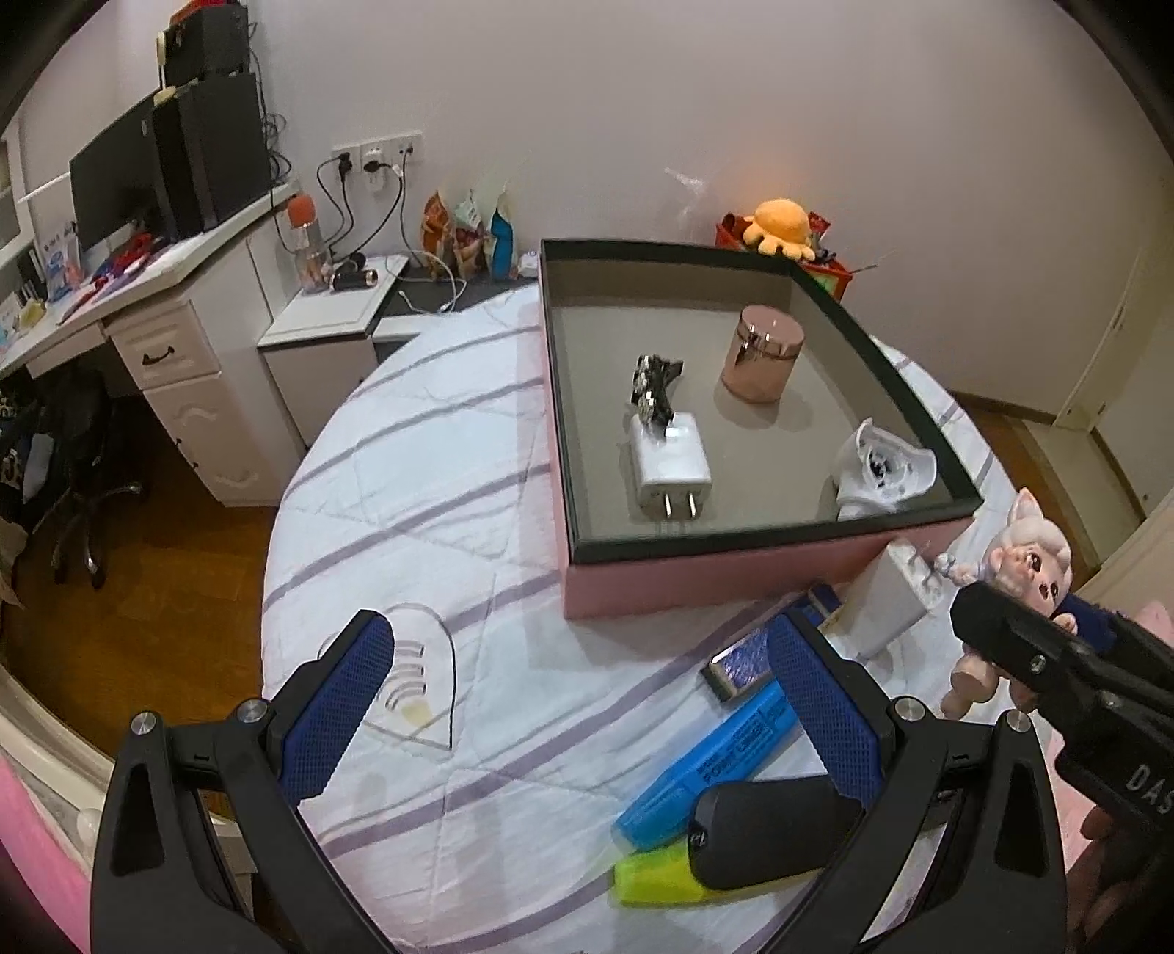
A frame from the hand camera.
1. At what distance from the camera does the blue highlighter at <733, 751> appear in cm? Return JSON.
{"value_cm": 14.9}
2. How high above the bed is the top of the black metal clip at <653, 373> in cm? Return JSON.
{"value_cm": 3.5}
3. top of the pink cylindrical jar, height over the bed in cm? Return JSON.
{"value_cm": 5.8}
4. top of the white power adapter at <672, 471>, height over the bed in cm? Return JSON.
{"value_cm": 2.4}
